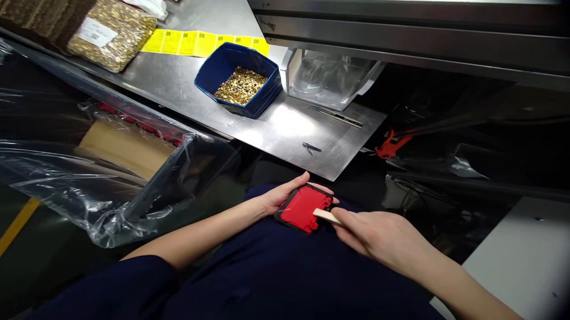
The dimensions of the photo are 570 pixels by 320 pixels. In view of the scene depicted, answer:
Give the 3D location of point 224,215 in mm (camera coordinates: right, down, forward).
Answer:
(-125, 139, 267)

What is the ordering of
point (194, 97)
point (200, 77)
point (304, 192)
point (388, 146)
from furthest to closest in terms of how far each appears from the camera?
point (388, 146) > point (194, 97) > point (200, 77) > point (304, 192)

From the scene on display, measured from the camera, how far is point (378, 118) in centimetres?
38.9

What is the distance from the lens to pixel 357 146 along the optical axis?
0.39m

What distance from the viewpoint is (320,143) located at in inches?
15.41

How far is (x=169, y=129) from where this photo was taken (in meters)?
0.34

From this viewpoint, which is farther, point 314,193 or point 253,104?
point 253,104

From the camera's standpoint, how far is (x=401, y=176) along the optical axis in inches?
37.94

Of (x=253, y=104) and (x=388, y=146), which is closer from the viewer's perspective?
(x=253, y=104)

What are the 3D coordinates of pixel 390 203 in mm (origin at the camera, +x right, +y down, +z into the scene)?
(699, 407, 992)

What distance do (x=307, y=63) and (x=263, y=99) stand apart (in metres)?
0.18

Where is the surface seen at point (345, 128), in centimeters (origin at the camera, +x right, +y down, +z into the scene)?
(15.4, -11.7, 39.8)

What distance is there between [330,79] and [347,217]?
422mm

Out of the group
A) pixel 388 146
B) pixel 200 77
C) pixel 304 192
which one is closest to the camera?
pixel 304 192

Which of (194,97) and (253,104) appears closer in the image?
(253,104)

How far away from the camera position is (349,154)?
0.39 metres

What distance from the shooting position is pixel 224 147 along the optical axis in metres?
0.46

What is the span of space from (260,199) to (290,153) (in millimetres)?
181

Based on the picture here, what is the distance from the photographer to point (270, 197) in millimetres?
274

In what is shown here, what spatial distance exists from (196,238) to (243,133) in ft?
1.05

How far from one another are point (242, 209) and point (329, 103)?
397 millimetres

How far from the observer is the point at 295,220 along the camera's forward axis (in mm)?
246

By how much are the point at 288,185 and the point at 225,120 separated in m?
0.31
